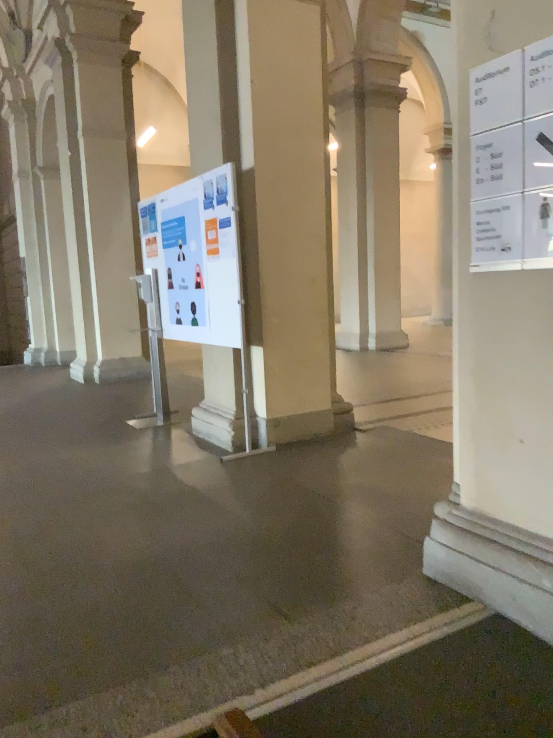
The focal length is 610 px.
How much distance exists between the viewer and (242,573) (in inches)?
97.0

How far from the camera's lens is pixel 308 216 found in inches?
171

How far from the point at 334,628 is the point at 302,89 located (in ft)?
11.6

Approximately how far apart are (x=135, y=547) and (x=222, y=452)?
1.63m

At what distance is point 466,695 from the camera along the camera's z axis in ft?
5.60

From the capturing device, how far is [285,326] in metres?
4.32

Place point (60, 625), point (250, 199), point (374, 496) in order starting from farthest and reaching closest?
point (250, 199) → point (374, 496) → point (60, 625)

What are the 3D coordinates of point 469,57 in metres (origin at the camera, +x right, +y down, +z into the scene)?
(0.66, -1.03, 2.10)

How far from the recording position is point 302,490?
11.3ft

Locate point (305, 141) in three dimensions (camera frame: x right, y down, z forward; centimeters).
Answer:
(21, -153, 428)

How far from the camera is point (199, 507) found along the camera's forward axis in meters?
3.24

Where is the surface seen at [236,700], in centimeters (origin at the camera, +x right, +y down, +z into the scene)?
(-11, 93, 169)

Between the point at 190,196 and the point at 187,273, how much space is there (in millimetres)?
612

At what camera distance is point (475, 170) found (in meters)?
2.12

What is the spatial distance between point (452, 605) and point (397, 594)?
0.65 ft

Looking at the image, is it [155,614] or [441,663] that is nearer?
[441,663]

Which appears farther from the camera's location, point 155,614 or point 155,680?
point 155,614

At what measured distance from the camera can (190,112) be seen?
4453mm

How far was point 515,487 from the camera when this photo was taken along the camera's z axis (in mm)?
2090

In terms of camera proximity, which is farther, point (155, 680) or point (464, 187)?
point (464, 187)

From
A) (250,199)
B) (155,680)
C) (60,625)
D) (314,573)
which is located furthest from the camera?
(250,199)

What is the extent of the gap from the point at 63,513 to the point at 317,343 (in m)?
2.11

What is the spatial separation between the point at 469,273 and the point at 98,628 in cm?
179
